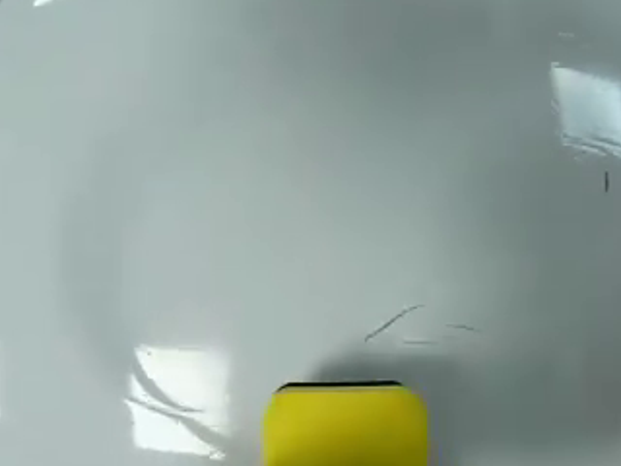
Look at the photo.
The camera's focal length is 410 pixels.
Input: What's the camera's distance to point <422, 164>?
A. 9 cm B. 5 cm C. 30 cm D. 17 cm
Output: D. 17 cm
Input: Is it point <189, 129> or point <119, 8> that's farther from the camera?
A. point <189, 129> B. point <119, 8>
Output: B. point <119, 8>
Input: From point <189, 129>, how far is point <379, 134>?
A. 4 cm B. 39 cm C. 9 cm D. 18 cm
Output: C. 9 cm
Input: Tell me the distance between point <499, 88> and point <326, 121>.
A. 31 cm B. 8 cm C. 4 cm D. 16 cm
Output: B. 8 cm
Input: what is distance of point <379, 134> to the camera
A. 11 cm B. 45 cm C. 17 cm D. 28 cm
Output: C. 17 cm
